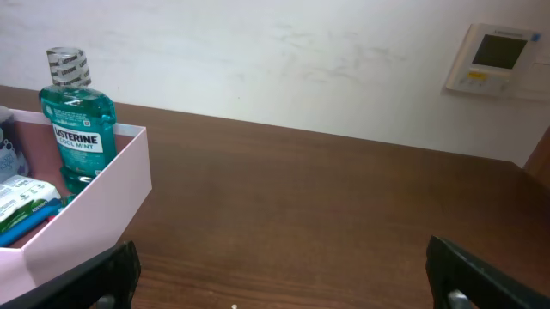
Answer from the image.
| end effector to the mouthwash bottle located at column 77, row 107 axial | 20.3 cm |
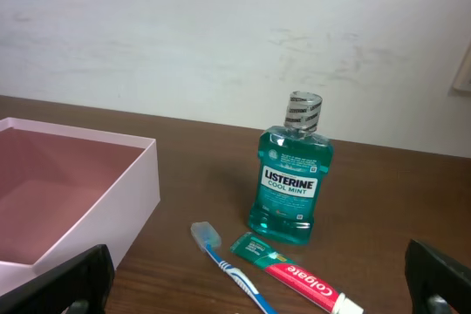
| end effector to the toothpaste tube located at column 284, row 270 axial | 13.5 cm |
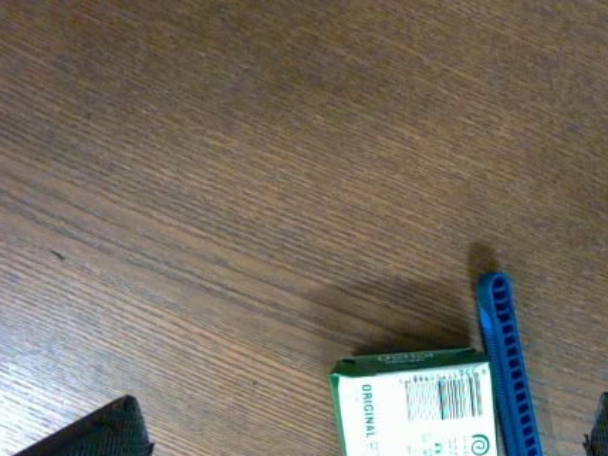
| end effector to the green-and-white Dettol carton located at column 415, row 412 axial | 4.5 cm |
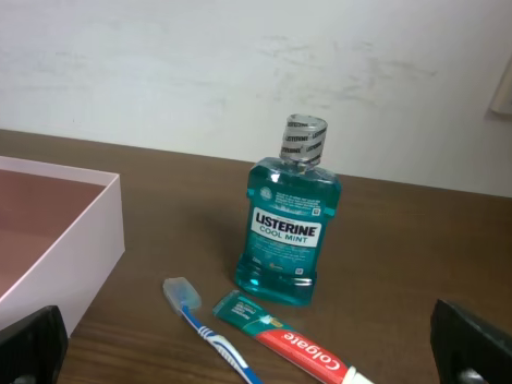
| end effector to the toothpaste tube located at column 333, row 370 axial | 11.0 cm |
